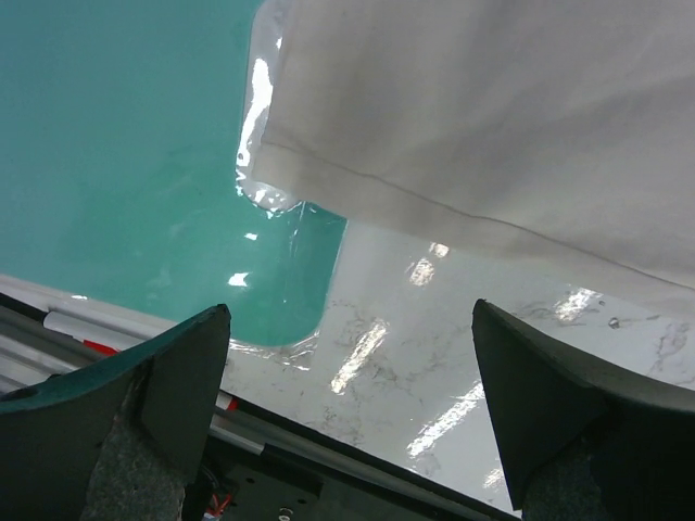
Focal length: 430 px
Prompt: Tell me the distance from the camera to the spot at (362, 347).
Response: 9.0 inches.

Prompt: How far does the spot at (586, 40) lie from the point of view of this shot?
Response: 5.5 inches.

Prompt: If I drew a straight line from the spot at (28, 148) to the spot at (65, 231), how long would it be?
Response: 1.7 inches.

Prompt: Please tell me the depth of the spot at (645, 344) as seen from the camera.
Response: 7.9 inches.

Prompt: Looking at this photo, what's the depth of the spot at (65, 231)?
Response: 8.4 inches.

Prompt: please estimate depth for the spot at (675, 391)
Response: 3.0 inches.

